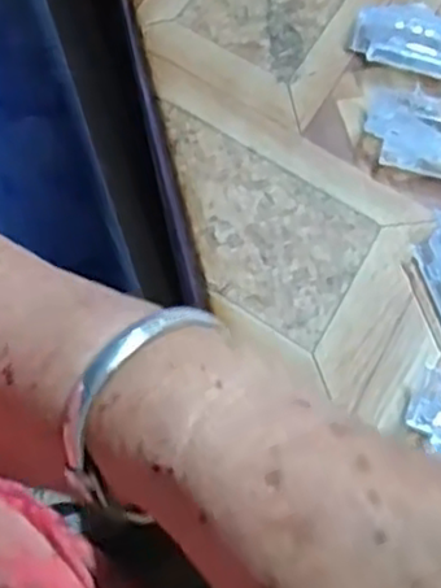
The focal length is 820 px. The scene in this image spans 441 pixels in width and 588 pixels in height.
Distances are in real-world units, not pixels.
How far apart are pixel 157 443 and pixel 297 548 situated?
1.58 inches

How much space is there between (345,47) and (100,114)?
3.474 feet

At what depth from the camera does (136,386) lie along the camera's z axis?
0.197 meters

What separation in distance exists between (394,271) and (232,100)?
108mm

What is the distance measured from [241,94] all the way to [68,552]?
0.232m

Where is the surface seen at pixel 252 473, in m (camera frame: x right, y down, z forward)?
(0.007, 0.036, 0.173)

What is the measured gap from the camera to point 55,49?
82.6 centimetres

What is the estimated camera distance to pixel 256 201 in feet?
1.118

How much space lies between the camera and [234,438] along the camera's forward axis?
180 mm

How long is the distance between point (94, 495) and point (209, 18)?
0.253 m

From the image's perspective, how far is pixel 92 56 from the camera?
1.291 meters

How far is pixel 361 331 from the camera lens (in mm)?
315

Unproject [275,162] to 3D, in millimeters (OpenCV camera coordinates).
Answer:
(24, -57, 348)

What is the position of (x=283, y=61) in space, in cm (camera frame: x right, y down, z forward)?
(2.9, -10.9, 37.2)

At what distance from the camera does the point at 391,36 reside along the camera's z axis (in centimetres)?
36.0

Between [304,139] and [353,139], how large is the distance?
0.072 ft

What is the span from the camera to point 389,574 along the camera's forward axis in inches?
6.17

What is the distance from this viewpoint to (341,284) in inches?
12.77
